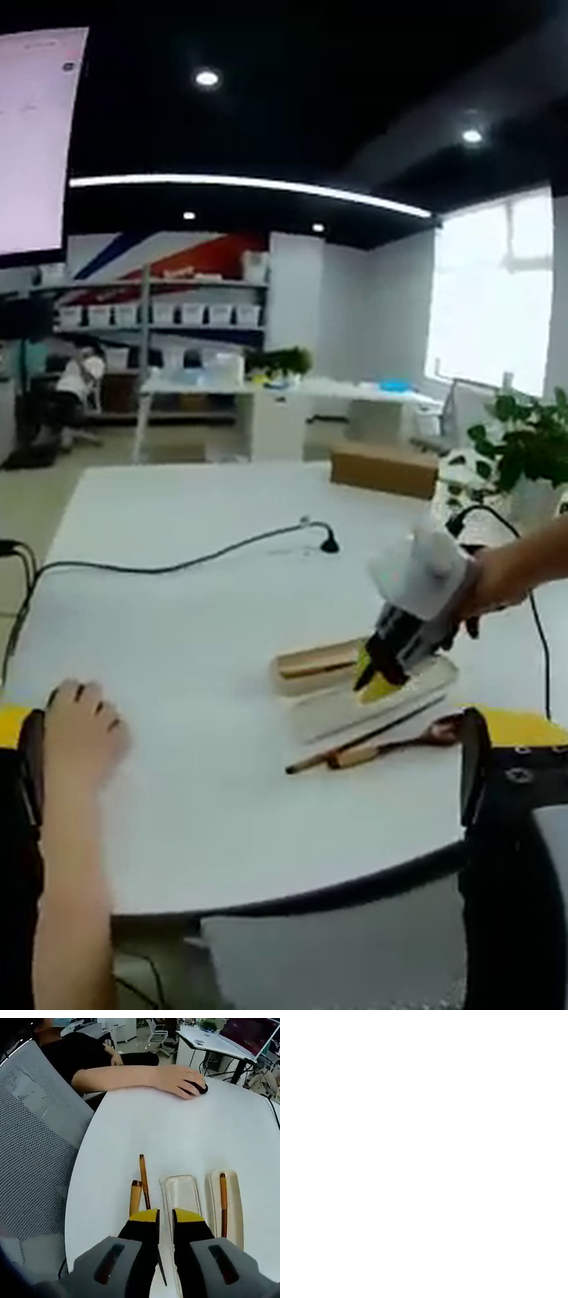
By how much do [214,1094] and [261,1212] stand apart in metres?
0.321

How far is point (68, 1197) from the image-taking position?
0.637ft

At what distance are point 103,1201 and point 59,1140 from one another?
154 mm

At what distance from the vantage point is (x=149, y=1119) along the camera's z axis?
0.241m

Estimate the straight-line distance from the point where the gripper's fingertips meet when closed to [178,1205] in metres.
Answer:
0.051

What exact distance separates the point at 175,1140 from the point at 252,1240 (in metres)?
0.247

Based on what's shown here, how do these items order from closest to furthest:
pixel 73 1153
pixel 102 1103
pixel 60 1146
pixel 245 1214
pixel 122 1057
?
pixel 245 1214
pixel 60 1146
pixel 73 1153
pixel 102 1103
pixel 122 1057

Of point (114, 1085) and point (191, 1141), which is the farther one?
point (114, 1085)

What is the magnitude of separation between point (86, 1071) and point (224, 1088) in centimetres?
42.5

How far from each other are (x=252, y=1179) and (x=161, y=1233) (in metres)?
0.197

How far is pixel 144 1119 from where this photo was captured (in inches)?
9.56

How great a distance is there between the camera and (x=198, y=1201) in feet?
0.536

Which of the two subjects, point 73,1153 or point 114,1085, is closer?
point 73,1153

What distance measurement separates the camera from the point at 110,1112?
0.264m

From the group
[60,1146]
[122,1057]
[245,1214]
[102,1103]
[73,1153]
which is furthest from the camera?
[122,1057]

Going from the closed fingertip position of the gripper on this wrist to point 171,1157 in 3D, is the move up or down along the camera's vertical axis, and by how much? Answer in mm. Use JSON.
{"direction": "up", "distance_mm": 53}

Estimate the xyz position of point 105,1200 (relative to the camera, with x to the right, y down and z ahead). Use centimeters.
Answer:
(-5.7, 6.7, 18.6)

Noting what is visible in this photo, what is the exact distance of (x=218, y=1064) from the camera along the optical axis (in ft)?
4.603

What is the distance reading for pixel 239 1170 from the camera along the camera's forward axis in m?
0.172

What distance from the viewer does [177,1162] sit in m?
0.197

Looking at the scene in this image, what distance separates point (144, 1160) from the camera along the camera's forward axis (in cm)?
20.2

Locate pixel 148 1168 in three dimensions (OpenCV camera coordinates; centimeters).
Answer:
(1.4, 1.6, 19.8)

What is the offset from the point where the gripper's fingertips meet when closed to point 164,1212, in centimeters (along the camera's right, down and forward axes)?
(-0.2, 3.0, 4.2)

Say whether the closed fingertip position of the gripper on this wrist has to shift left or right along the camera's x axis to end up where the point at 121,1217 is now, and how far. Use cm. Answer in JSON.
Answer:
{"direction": "left", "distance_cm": 6.7}

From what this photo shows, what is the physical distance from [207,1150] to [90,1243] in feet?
0.869

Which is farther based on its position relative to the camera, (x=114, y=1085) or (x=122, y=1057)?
(x=122, y=1057)

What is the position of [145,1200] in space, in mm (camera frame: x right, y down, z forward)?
(8, 63, 176)
